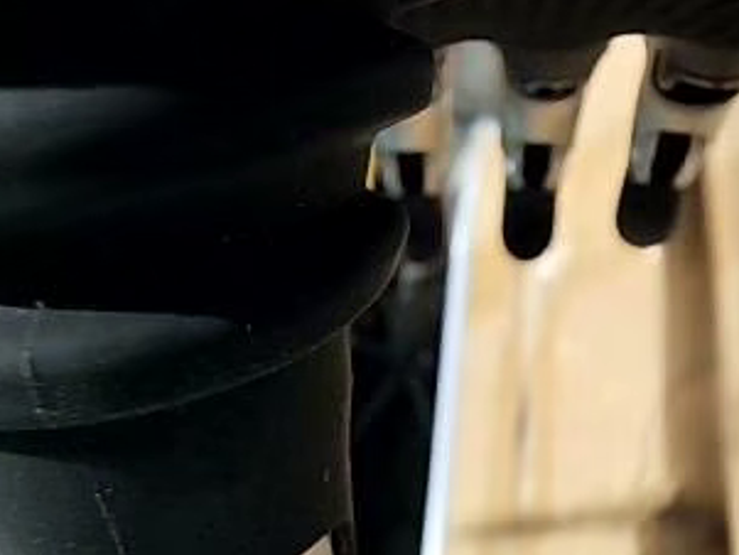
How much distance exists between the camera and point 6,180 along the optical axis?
4.8 centimetres

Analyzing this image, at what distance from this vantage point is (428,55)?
65mm

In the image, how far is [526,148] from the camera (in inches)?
5.99

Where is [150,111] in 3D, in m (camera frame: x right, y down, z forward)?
(-0.013, -0.010, 0.049)

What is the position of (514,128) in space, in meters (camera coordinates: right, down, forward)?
(0.029, -0.030, 0.151)

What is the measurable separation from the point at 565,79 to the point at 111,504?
0.326 feet

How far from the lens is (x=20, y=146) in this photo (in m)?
0.047

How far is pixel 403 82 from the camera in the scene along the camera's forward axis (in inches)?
2.38

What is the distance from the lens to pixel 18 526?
0.067 meters

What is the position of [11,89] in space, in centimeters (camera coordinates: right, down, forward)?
(-2.1, -1.1, 4.8)

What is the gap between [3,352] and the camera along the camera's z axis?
0.054 m

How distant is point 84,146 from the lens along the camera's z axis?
0.048 m

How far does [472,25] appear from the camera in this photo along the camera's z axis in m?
0.085
